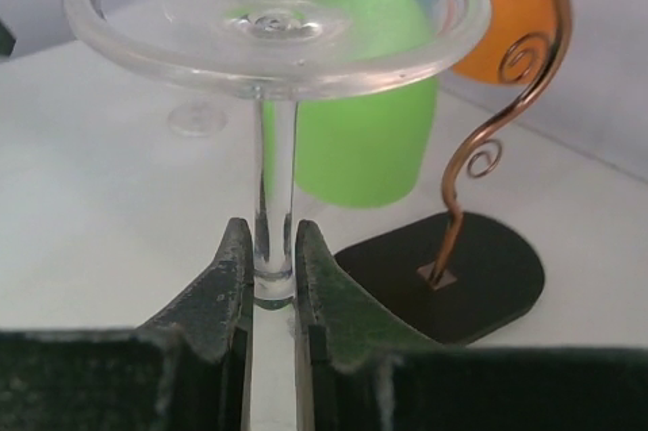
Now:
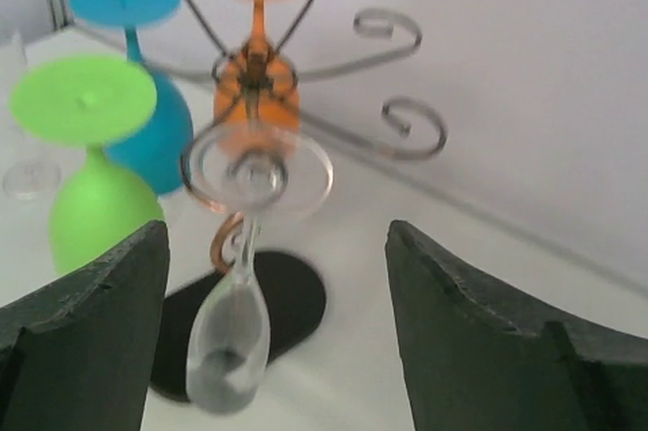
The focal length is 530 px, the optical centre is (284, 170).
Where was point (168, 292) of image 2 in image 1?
[351, 246]
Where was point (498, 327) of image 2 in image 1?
on the gripper
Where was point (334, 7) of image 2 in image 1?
out of view
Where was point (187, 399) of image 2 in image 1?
hidden
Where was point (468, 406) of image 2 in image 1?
on the gripper
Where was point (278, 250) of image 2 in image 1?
[479, 216]
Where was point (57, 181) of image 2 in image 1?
[224, 124]
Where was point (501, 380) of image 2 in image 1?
on the gripper
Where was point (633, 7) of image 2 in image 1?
out of view
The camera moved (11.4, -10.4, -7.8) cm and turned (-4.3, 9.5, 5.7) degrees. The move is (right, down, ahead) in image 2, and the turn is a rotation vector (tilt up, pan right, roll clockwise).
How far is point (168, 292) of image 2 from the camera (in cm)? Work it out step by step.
Match in image 1: (351, 246)
Lens distortion: small
With the camera's turn undone = (351, 246) rotated by (4.3, -9.5, -5.7) degrees = (268, 203)
Shift in x = 268 - 168 = 100 px
Pixels from centre = 268 - 284 = -16 px
Depth = (focal length * move right - pixels from centre * move ahead) / shift = (530 * 11.4 - (-16) * (-7.8)) / 100 = (6042 - 124.8) / 100 = 5917.2 / 100 = 59.2 cm
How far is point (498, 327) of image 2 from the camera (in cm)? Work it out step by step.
Match in image 1: it moves with the camera, so can't triangulate
Depth by eye: about 7.7 cm
